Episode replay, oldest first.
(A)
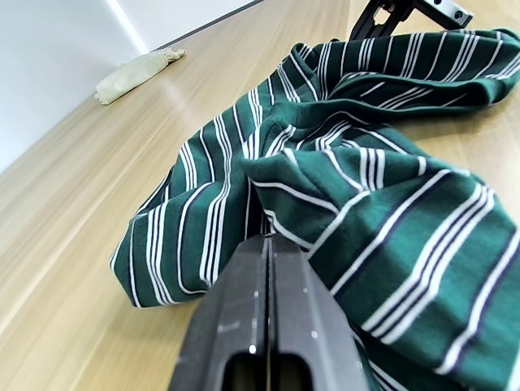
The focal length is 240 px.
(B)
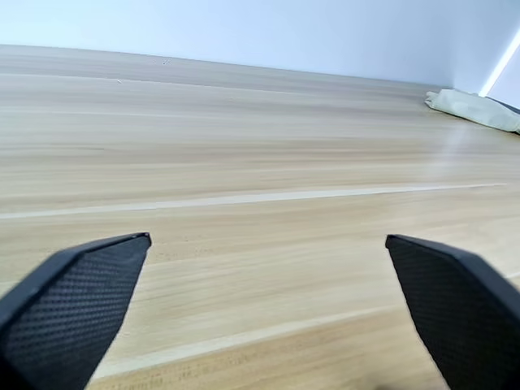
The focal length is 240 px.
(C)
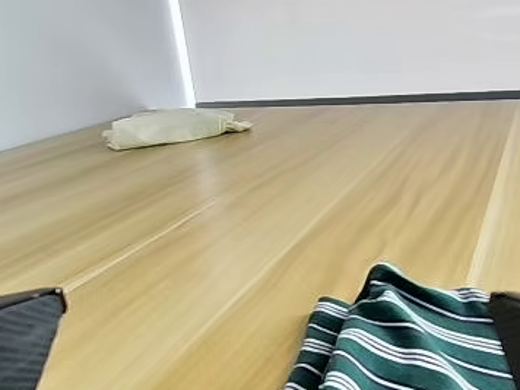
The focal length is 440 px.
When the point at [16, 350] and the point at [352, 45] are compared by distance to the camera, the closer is the point at [16, 350].
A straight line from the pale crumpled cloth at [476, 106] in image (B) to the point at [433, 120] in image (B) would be 4.5 inches long.
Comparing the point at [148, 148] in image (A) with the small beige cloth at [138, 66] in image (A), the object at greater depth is the small beige cloth at [138, 66] in image (A).
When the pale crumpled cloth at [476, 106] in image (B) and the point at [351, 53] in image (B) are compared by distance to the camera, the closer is the pale crumpled cloth at [476, 106] in image (B).
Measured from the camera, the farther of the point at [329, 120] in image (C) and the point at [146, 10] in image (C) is the point at [146, 10] in image (C).
